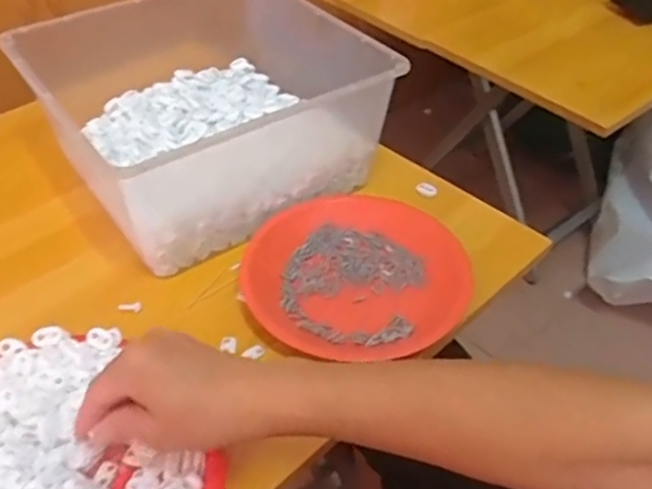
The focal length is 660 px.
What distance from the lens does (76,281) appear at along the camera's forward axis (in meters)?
0.599

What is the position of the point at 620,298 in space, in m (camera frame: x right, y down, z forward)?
(0.512, 0.092, 1.146)

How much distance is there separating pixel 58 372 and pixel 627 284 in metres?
0.929

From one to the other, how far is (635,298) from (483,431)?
35.09 inches

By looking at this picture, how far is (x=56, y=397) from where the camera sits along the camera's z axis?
469 mm

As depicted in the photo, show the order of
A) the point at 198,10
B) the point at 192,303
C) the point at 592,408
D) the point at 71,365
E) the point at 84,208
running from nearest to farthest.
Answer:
the point at 592,408, the point at 71,365, the point at 192,303, the point at 84,208, the point at 198,10

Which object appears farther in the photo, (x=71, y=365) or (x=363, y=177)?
(x=363, y=177)

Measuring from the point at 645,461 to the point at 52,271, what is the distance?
0.501 meters

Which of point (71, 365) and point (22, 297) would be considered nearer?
point (71, 365)

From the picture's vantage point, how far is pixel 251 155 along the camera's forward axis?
0.648 m

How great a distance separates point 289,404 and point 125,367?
10.2 cm

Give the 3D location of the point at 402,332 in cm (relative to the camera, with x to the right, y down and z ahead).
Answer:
(6.3, 7.2, 54.4)

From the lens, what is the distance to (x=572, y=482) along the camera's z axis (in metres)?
0.359

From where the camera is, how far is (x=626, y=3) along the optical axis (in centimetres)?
92.7

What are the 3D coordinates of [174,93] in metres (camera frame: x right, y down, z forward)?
(-0.171, -0.172, 0.735)

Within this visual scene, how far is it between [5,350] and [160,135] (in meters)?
0.275

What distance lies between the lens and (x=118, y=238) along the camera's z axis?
62.8cm

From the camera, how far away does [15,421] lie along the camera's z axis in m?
0.452

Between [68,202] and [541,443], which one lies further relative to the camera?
[68,202]

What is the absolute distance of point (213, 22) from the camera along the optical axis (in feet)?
2.570

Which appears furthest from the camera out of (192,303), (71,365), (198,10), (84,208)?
(198,10)

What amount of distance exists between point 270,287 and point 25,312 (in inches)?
8.50

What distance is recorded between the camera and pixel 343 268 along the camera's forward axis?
0.598m
